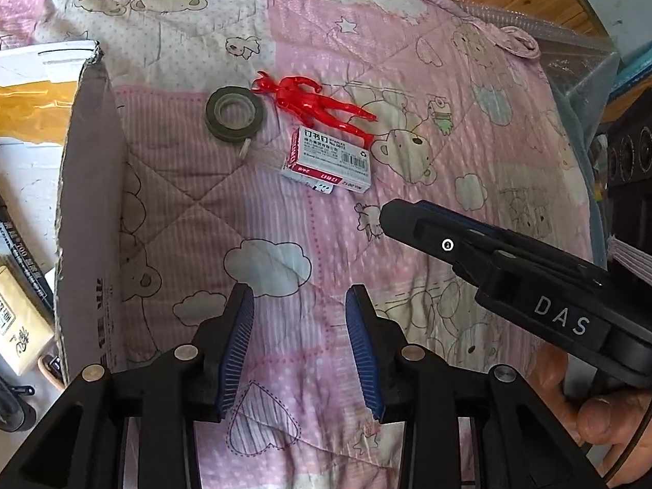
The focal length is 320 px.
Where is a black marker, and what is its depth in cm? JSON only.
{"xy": [31, 269], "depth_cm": 15.7}
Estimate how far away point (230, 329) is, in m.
0.09
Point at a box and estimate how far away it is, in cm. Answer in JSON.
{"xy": [317, 156], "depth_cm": 24.1}
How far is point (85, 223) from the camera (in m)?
0.11
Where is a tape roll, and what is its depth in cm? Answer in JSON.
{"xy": [228, 127], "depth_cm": 24.0}
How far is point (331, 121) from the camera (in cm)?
27.0
